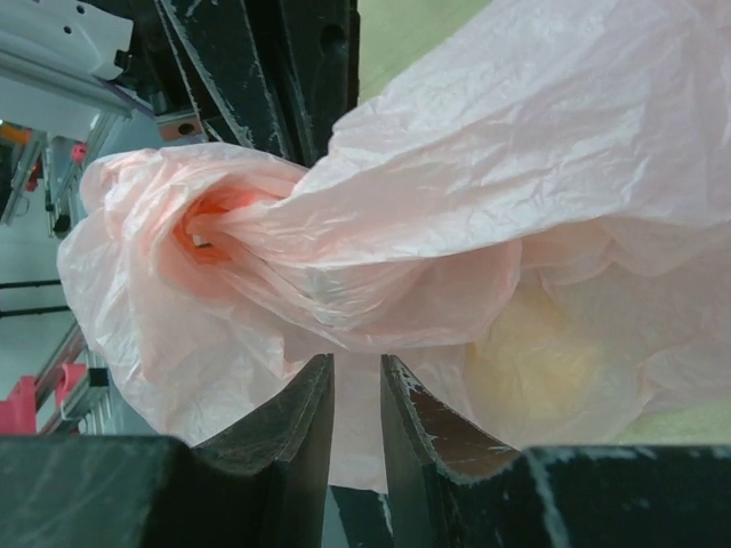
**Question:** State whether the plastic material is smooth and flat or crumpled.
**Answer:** The plastic is crumpled.

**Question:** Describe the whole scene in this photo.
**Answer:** A crumpled, translucent pale pink plastic bag fills much of the view, with a yellowish patch showing through it on the right. Two dark gripper fingers point in from the bottom edge, and another dark mechanical part is at the top. A pale green surface lies behind the bag, and metal frames with some pink-red parts are blurred on the left.

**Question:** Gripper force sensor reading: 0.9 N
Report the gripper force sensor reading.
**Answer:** The gripper force sensor reads 0.9 N.

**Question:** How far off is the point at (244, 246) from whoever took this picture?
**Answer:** 5.5in

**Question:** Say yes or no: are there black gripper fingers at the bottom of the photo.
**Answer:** Yes, there are.

